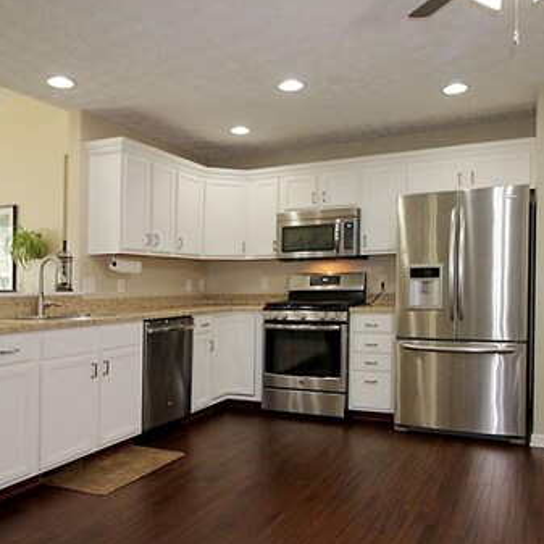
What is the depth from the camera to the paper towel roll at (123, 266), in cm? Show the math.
Edge pixels: (108, 264), (142, 267)
Actual span parallel to the image plane ≈ 30.6 cm
Span in the image = sqrt((142 - 108)^2 + (267 - 264)^2) = 34 px
Focal length ≈ 520 px
Distance = focal length * actual span / span in the image = 520 * 30.6 / 34 = 468.0 cm
